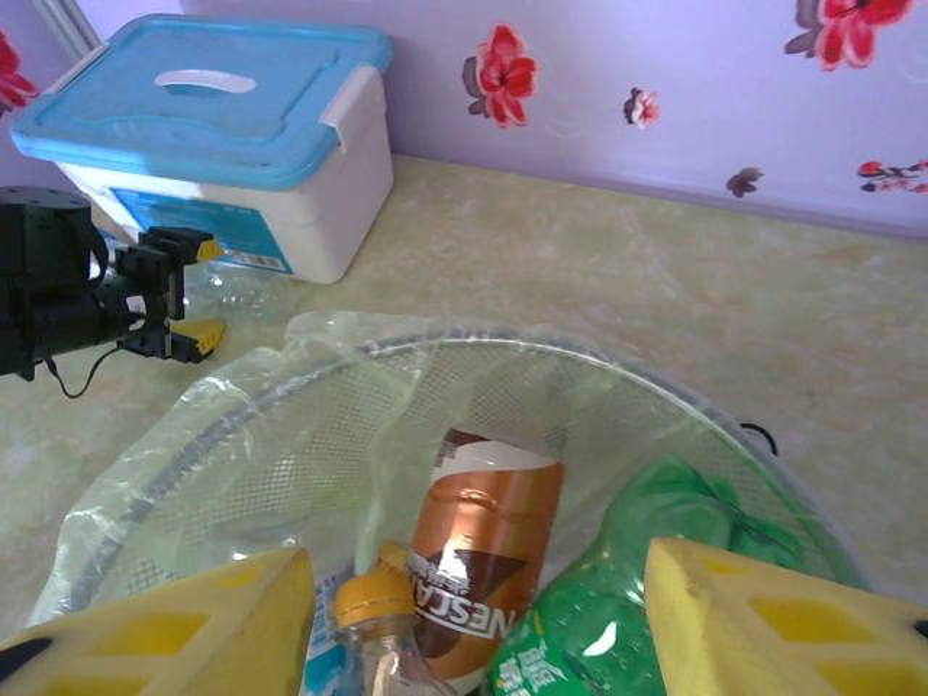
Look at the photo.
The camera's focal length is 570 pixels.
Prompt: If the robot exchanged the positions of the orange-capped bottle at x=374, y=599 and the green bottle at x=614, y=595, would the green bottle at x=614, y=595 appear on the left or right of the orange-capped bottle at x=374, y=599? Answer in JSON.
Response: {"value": "left"}

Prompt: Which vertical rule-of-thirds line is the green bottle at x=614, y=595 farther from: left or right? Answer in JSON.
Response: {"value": "left"}

